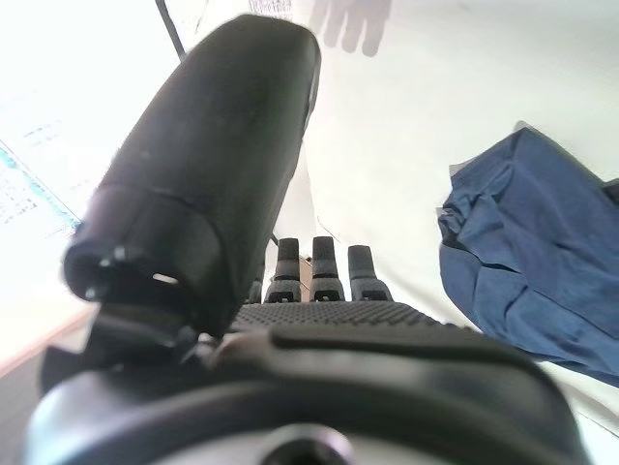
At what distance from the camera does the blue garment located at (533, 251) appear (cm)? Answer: Somewhere near 31.9 cm.
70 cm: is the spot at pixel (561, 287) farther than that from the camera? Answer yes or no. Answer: No
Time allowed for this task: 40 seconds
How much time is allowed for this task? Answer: 40 seconds
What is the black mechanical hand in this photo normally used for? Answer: Gripping and moving objects
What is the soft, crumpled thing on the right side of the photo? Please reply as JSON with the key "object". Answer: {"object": "dark blue cloth"}
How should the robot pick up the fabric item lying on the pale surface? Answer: Pinch a raised fold gently and lift it slowly so it doesn't snag.
